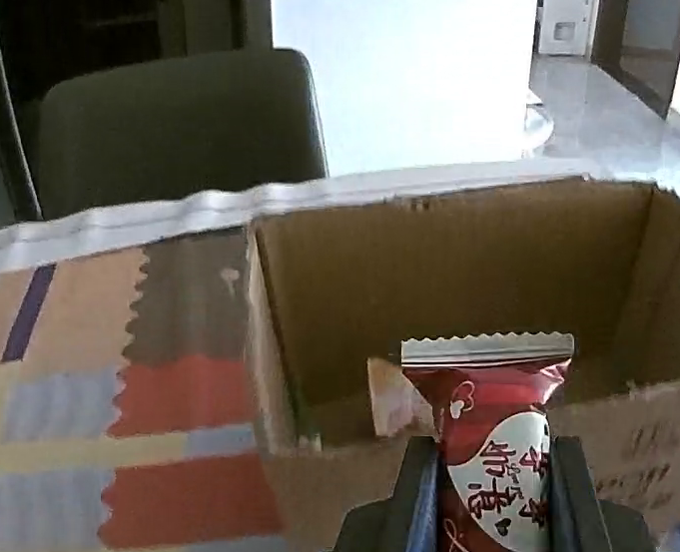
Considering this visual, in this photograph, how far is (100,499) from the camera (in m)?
0.356

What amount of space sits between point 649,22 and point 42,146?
10.782ft

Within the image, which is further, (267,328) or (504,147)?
(504,147)

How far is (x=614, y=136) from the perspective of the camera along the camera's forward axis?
2.404 meters

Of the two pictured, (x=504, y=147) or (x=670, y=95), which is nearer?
(x=504, y=147)

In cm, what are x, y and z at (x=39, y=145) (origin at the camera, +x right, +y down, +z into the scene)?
(-39.5, -16.5, 71.2)

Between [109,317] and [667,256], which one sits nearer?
[667,256]

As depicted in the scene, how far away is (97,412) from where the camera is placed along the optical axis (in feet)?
1.361

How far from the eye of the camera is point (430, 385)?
0.125m

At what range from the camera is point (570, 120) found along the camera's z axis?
2563 millimetres

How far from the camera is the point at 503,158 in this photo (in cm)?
150.1

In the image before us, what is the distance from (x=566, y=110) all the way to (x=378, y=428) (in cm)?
269.1

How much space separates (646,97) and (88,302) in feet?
9.965

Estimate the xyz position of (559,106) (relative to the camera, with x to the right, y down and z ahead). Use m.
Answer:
(1.004, -0.814, 2.682)

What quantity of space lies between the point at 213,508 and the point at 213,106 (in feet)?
1.681

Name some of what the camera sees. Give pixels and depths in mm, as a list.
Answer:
- cardboard box [481, 259]: 332 mm
- dark red candy packet [495, 468]: 106 mm

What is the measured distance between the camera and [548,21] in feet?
10.523

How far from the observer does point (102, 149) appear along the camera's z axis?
0.718 metres
